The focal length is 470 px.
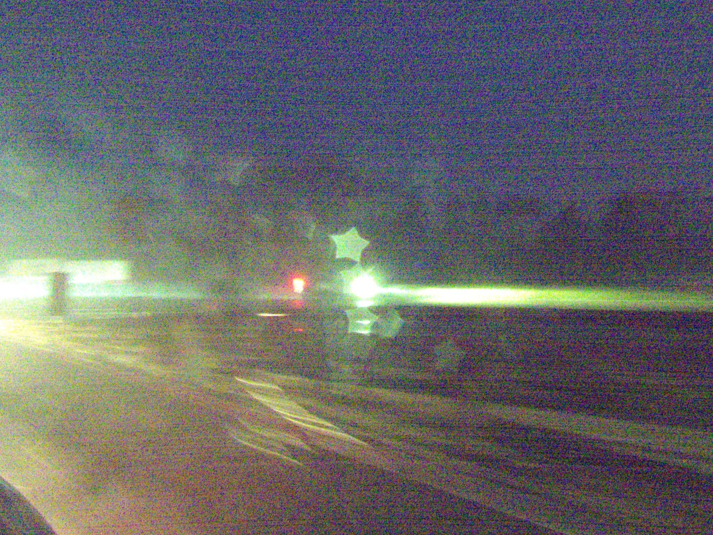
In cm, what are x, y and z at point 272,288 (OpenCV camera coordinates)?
(-525, 127, 2964)

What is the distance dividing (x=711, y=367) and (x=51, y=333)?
14.0 m

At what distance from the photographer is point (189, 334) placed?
12.1 metres

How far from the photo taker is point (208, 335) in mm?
11896

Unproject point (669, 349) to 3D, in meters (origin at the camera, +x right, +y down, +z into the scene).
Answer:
(5.84, 1.49, 8.39)

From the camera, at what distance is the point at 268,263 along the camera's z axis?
2953 inches

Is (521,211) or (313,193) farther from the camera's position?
(521,211)

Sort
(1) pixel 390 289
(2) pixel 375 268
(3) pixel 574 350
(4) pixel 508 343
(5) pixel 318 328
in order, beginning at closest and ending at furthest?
(3) pixel 574 350
(4) pixel 508 343
(5) pixel 318 328
(1) pixel 390 289
(2) pixel 375 268

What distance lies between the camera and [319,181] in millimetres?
70384

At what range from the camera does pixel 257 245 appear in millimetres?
79555

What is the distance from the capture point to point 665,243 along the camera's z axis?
52.3 meters

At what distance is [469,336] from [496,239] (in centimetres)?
6808

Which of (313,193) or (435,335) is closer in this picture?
(435,335)

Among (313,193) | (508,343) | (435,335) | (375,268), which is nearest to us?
(508,343)

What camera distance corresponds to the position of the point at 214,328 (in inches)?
515

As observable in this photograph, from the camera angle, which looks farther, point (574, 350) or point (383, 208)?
point (383, 208)

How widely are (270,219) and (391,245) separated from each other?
19212mm

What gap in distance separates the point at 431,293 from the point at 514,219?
52.1m

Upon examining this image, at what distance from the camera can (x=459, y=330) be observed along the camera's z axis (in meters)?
12.2

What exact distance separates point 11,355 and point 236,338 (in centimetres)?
413

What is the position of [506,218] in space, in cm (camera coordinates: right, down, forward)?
(2482, -793, 7592)

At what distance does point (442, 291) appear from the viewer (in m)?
29.2

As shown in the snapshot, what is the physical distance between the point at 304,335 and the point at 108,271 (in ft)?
175
